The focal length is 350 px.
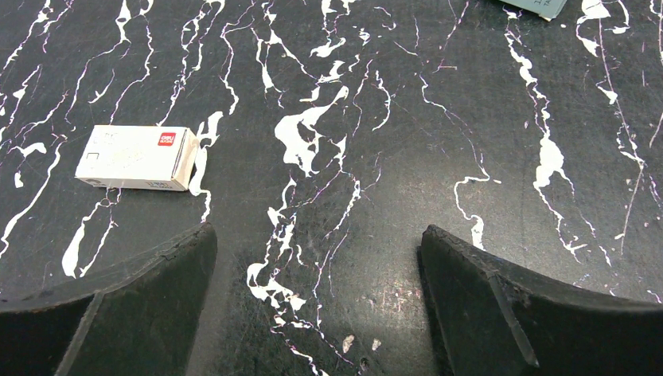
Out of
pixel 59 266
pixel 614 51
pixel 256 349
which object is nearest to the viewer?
pixel 256 349

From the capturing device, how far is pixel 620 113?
17.4 centimetres

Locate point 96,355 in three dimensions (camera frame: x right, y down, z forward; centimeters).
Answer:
(-4.9, 3.5, 6.9)

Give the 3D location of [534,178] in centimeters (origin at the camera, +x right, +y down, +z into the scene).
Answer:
(9.7, -0.5, 16.5)

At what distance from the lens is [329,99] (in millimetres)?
193

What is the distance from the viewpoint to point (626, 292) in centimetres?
14.1

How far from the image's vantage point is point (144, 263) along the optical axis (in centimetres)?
9.6

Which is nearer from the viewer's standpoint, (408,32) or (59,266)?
(59,266)

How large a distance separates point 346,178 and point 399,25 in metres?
0.108

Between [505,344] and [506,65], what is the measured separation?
0.162 metres

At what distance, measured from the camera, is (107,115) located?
0.672ft

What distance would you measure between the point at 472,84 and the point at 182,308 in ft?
0.579

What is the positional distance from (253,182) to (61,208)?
0.107 meters

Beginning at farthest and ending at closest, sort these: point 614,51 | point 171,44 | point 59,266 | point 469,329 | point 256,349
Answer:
1. point 171,44
2. point 614,51
3. point 59,266
4. point 256,349
5. point 469,329

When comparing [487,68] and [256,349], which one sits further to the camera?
[487,68]

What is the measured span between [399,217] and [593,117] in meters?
0.112

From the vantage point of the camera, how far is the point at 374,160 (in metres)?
0.176

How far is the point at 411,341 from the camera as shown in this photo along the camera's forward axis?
0.141 metres

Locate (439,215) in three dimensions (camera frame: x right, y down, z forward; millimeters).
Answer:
(50, 13, 161)

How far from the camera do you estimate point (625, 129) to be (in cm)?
17.0

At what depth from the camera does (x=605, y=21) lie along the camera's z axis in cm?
19.8

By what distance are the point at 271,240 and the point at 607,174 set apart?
16.1 cm
